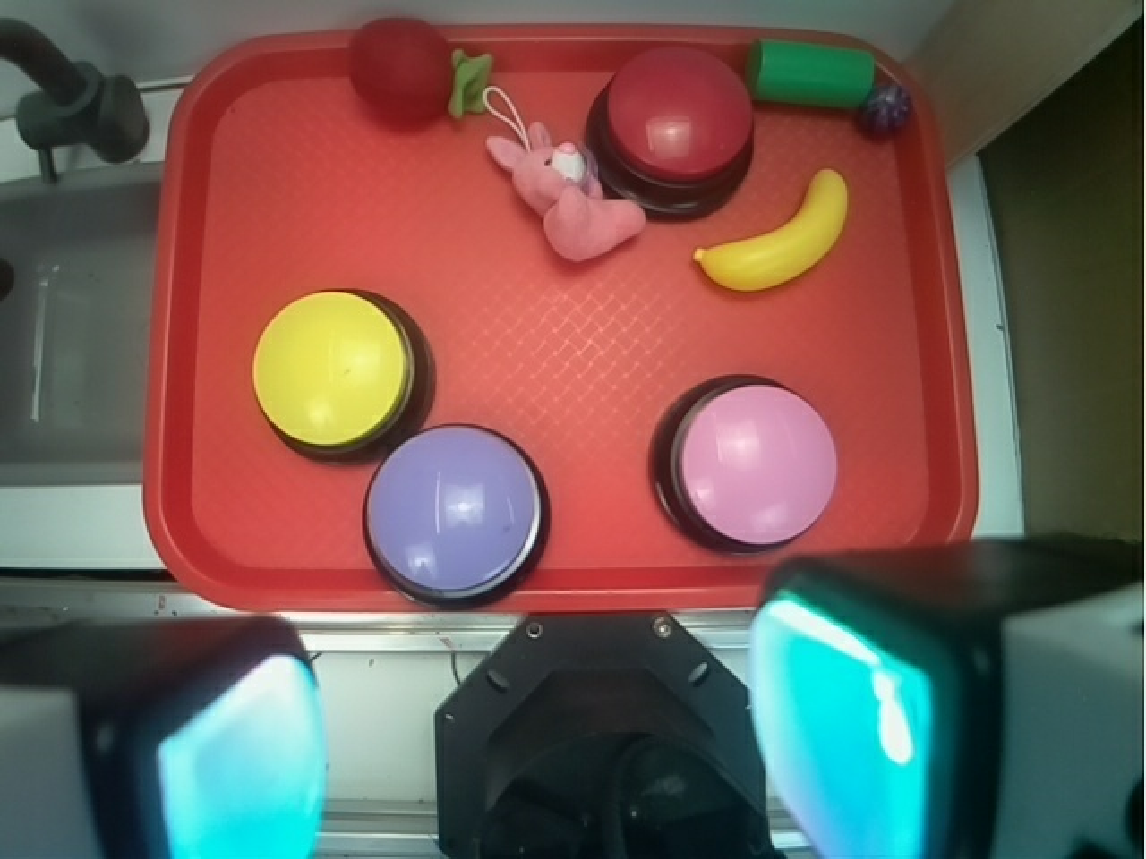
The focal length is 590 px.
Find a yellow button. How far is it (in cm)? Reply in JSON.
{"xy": [335, 371], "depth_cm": 26.3}
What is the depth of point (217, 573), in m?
0.281
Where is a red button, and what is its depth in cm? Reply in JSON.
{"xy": [675, 113], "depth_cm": 28.0}
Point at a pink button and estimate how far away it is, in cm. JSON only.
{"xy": [758, 464], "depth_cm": 26.3}
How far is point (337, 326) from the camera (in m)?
0.264
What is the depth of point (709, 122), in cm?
28.0
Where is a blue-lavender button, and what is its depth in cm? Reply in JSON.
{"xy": [457, 509], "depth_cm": 25.0}
